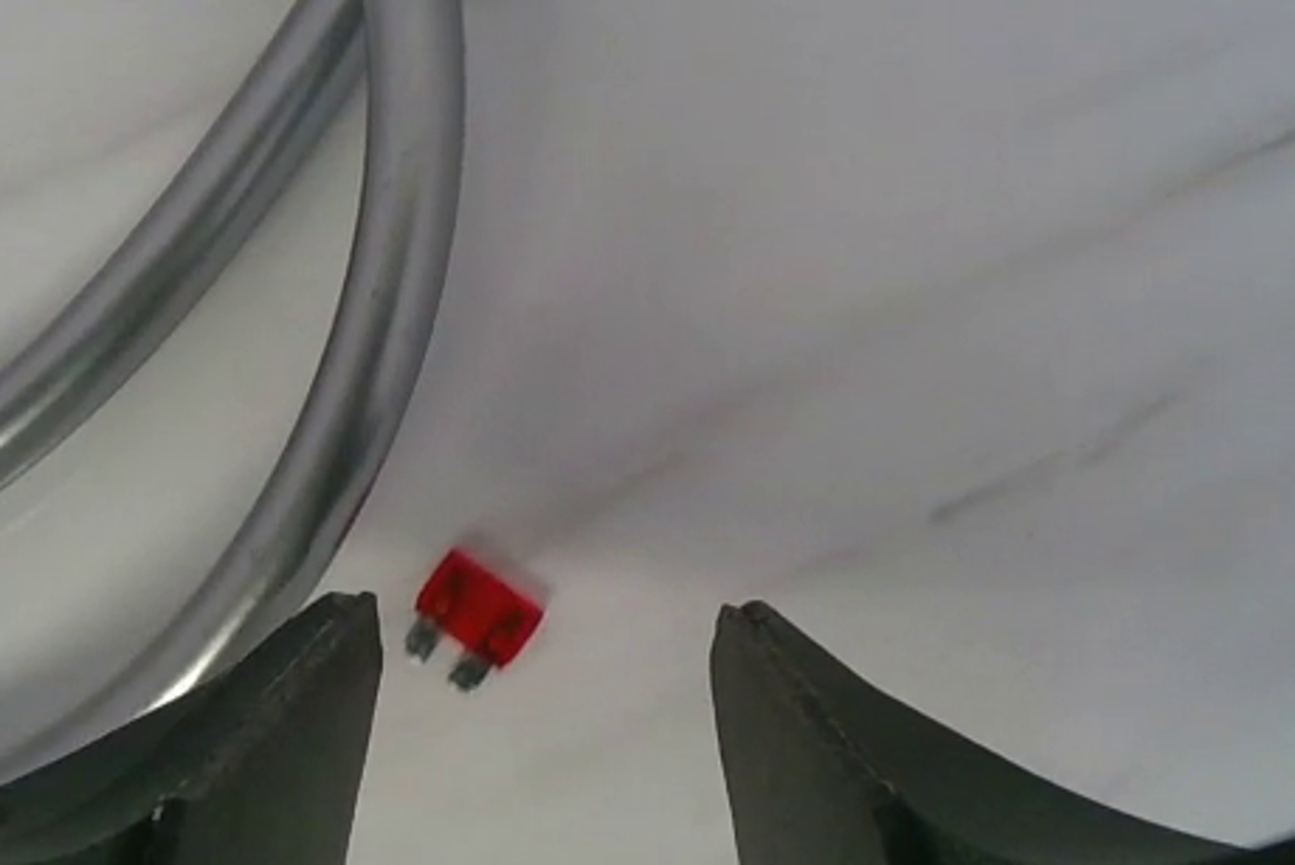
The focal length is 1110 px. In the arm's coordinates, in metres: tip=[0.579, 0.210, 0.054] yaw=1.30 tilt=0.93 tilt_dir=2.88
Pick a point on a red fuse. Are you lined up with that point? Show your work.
Red fuse: pixel (465, 607)
Spot straight below the gripper: (533, 610)
Gap right in the picture ≈ -0.011 m
Gap up in the picture ≈ 0.000 m
Picture right, in the arm's axes = (cos(yaw), sin(yaw)) = (cos(1.30), sin(1.30)) = (0.267, 0.964)
Picture up, in the arm's axes = (-sin(yaw), cos(yaw)) = (-0.964, 0.267)
Move = gap right * picture right + gap up * picture up = -0.011 * (0.267, 0.964) + 0.000 * (-0.964, 0.267) = (-0.003, -0.011) m
Target = tip + move = (0.579, 0.210) + (-0.003, -0.011) = (0.576, 0.199) m
Distance to move = sqrt((-0.003)^2 + (-0.011)^2) = 0.011 m
Lined up (within 0.02 m)? 0.011 < 0.02, so yes
